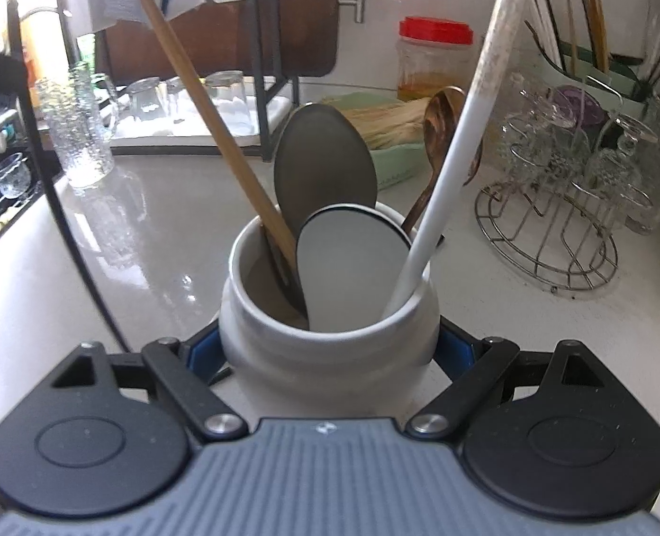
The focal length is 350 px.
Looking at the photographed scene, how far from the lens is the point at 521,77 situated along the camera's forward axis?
11.84 inches

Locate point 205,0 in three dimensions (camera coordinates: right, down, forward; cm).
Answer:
(-14.2, -29.9, 29.2)

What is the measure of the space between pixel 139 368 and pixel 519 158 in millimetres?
329

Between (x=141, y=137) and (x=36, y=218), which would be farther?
(x=141, y=137)

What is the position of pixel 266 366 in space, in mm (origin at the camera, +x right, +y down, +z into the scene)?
(-17, 27, 93)

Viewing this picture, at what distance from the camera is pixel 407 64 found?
1.188ft

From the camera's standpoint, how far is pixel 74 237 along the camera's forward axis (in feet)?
1.012

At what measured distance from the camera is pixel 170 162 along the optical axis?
0.404 metres

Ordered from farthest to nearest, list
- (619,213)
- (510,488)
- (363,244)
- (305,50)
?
(305,50), (619,213), (363,244), (510,488)

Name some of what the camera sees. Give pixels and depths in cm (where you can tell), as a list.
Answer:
- copper spoon (441, 116)
- white crock (330, 371): 8.8 cm
- grey spoon (325, 173): 10.4 cm
- long white handle (469, 102)

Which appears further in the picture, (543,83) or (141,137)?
(141,137)

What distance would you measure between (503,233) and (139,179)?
422 millimetres

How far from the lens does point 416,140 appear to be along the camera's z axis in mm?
300

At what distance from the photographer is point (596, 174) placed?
268mm

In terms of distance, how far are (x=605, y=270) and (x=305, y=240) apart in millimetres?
330

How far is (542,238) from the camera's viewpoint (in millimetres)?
301

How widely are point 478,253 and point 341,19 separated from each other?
0.332 meters

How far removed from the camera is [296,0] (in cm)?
33.8
